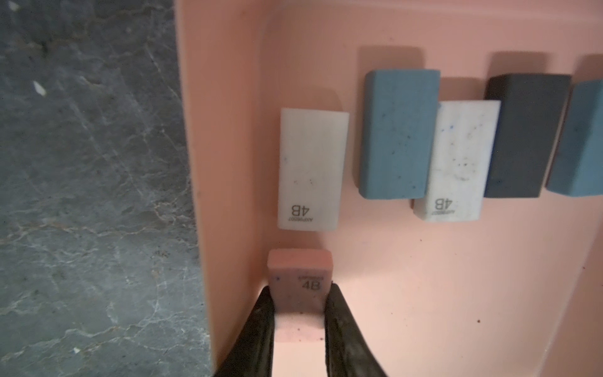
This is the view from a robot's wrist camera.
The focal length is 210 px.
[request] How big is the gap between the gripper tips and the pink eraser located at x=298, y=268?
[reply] 1.0 inches
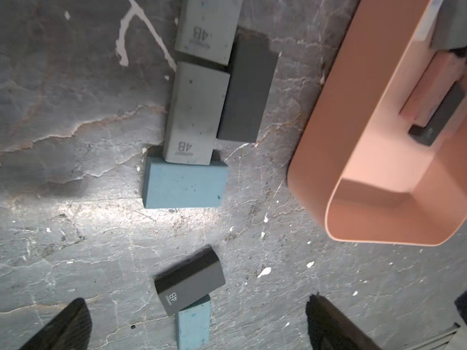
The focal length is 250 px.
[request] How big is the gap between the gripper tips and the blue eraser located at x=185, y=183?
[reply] 2.3 inches
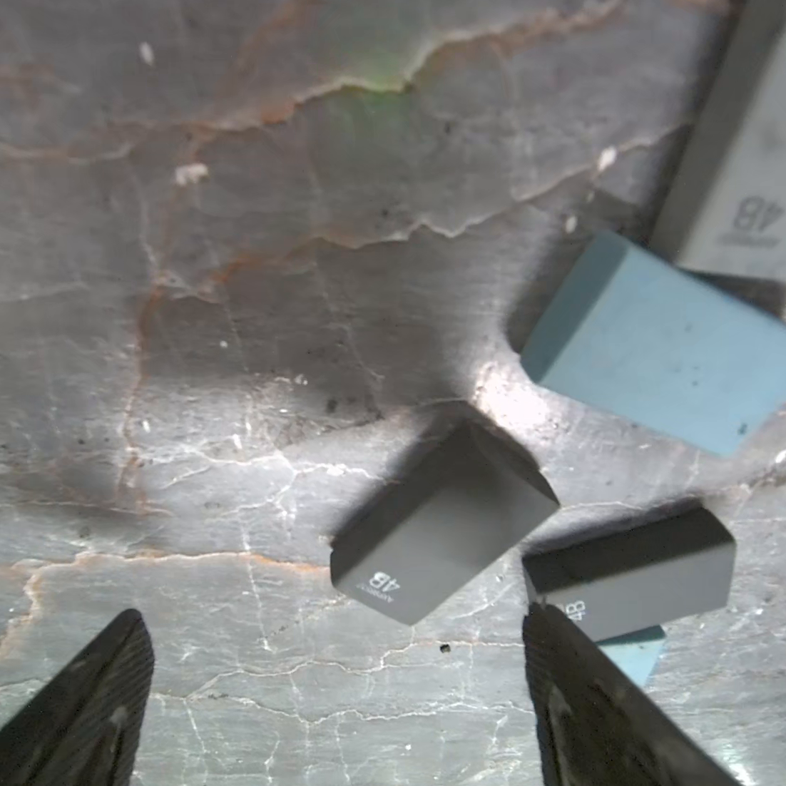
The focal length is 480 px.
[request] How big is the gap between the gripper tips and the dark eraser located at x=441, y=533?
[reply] 1.1 inches
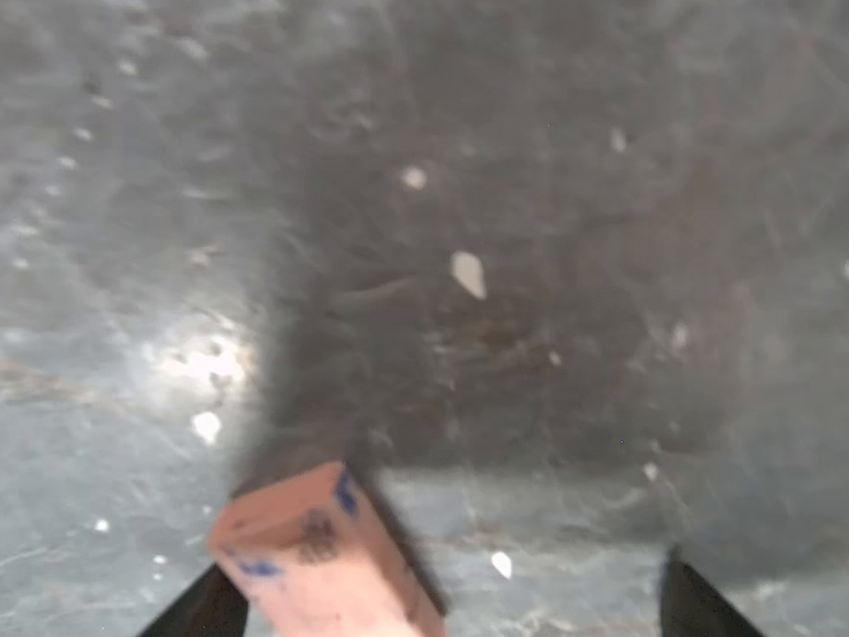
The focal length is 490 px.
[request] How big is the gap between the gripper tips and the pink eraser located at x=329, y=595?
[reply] 1.0 inches
